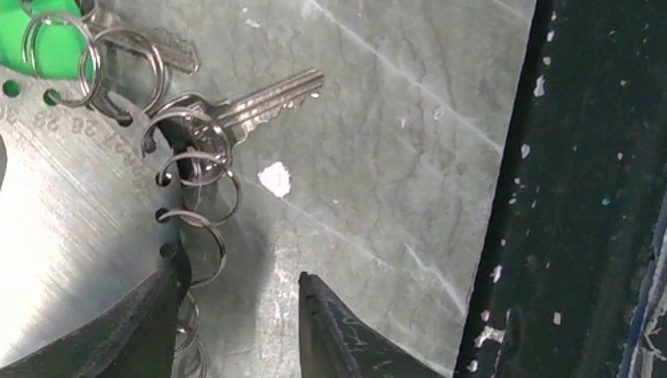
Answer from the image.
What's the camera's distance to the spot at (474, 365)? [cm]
Looks like 19.6 cm.

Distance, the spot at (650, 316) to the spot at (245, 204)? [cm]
The distance is about 15.1 cm.

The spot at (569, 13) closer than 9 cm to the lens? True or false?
False.

